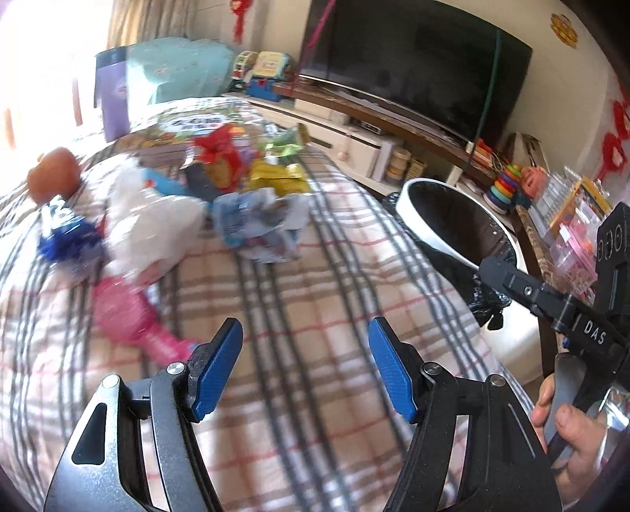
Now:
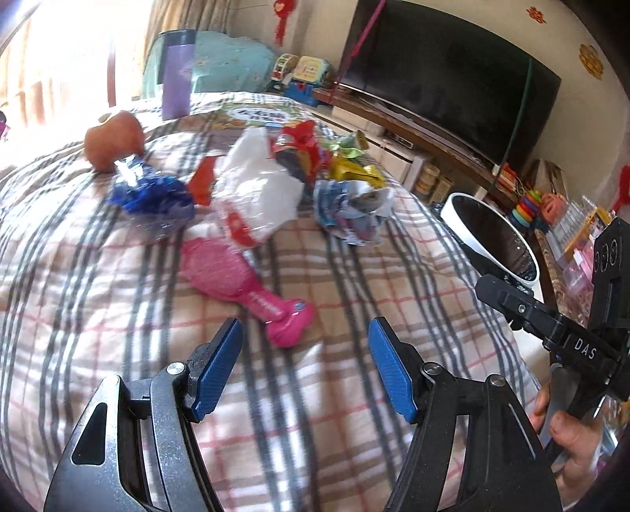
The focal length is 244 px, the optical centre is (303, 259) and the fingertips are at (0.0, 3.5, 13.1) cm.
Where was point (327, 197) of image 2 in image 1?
[232, 214]
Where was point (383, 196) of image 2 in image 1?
[294, 203]
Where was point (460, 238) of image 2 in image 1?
[416, 233]
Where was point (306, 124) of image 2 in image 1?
[220, 130]
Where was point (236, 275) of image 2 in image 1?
[134, 317]
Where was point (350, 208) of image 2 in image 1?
[253, 224]
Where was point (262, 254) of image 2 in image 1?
[166, 288]
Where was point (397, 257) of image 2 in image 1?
[328, 270]
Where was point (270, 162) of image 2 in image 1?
[146, 193]
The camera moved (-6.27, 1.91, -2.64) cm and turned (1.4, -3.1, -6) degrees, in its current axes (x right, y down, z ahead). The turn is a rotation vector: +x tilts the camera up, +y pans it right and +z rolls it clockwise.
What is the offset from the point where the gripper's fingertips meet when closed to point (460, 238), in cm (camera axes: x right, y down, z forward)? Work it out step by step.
In image 1: (416, 233)
Lens distortion: too large to triangulate
Depth ≈ 26.7 cm
Right of the camera ≈ 20.3 cm
Down from the camera ≈ -2.7 cm
Offset = (right, down, depth) - fingertips = (20.3, -2.7, 26.7) - (0.0, 3.5, 13.1) = (20.3, -6.2, 13.6) cm
Between the fingers? no
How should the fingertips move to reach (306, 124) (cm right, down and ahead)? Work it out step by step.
In image 1: (220, 130)
Lens distortion: too large to triangulate
Depth ≈ 25.0 cm
Right of the camera ≈ 0.3 cm
Down from the camera ≈ -15.5 cm
Offset = (right, down, depth) - fingertips = (0.3, -15.5, 25.0) - (0.0, 3.5, 13.1) = (0.3, -19.0, 11.9) cm
Between the fingers? no
